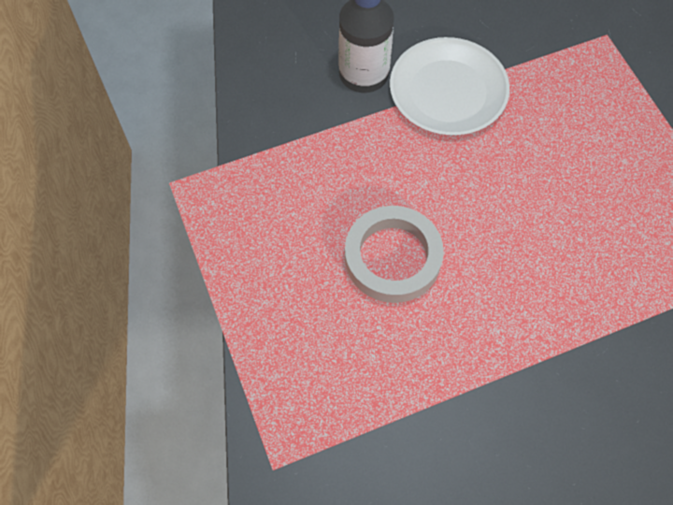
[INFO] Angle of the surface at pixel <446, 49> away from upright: 64°
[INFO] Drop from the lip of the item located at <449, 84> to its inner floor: 0.5 inches
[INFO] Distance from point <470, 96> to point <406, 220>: 8.1 inches
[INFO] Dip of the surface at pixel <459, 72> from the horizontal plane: 0°
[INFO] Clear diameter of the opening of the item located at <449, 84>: 5.5 inches
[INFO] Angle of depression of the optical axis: 65°
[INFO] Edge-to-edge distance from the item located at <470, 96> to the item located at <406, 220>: 4.5 inches
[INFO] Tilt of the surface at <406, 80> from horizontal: 22°
